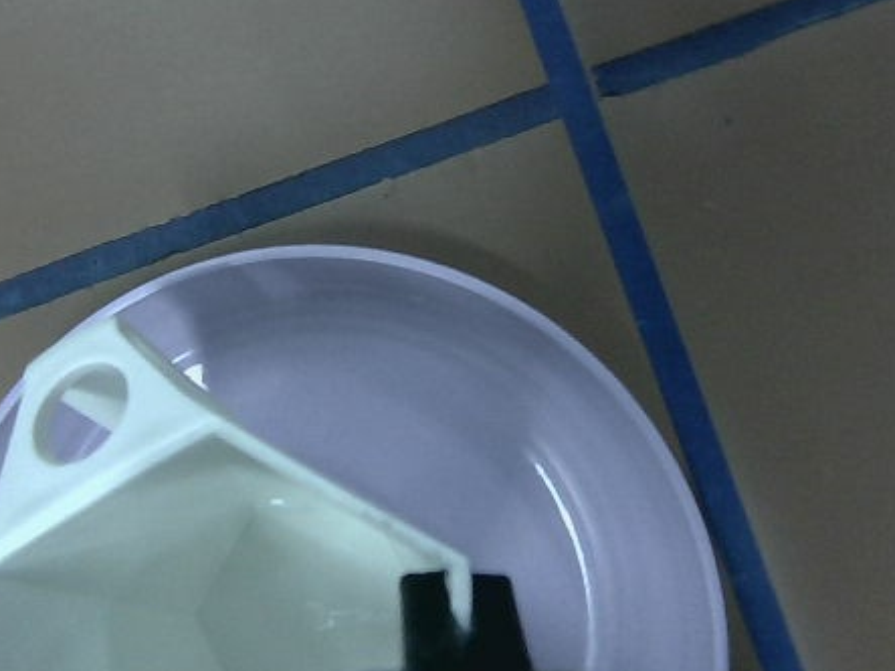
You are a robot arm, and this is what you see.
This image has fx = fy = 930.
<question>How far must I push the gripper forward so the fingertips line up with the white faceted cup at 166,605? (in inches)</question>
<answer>Approximately 1.6 in.</answer>
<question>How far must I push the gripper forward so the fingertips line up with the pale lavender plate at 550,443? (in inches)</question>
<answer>Approximately 3.2 in.</answer>
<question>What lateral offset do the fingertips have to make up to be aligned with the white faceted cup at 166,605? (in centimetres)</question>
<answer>Roughly 6.2 cm left for the white faceted cup at 166,605.</answer>
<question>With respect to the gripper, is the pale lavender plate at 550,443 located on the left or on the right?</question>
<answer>Right, I think.</answer>
